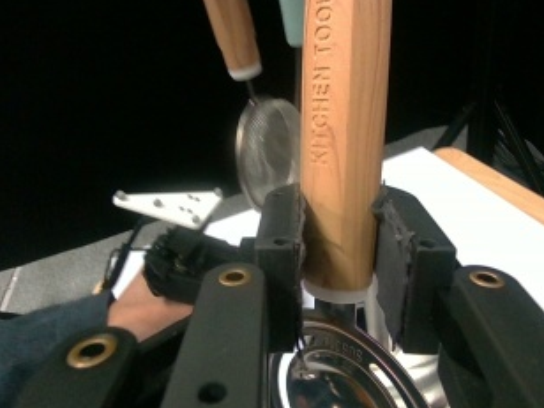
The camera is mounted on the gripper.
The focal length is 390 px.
Need to know how much deeper the point at [159, 179] is than the point at [332, 191]. (in centimetres) Answer: 127 cm
Give me the range from the camera to the point at [488, 29]. (in centimetres) Answer: 120 cm
depth from camera for the point at [212, 108]
(in centimetres) Answer: 127 cm
How far are the point at [212, 108] and the point at [332, 191] from each other, in centimetres? Answer: 123 cm
